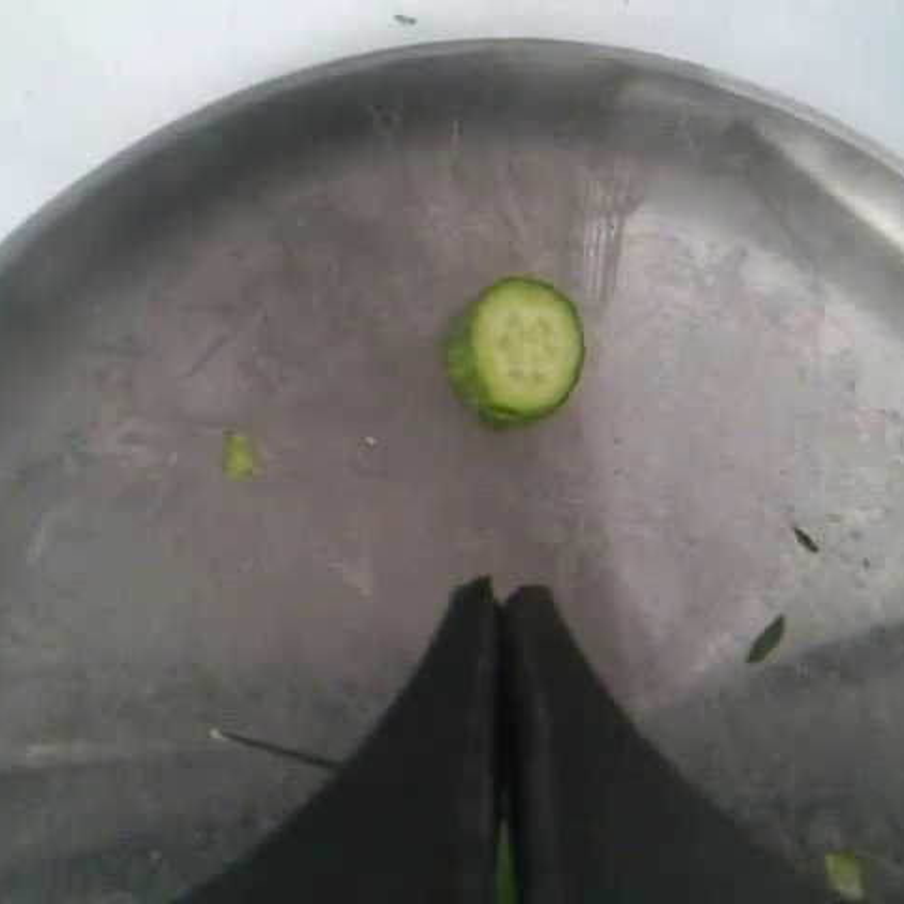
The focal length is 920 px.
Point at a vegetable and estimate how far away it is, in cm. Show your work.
Pixel: (516, 343)
Edges: (470, 305), (564, 398)
Size in pixels = sqrt((564 - 470)**2 + (398 - 305)**2) = 132 px
True size ~ 2.4 cm
Depth = focal length * true size / size in pixels = 920 * 2.4 / 132 = 16.7 cm
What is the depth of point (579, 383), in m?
0.176
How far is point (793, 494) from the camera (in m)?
0.182
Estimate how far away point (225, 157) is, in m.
0.162
